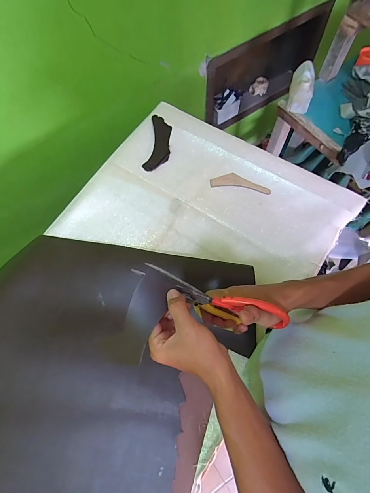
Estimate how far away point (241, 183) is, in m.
0.722
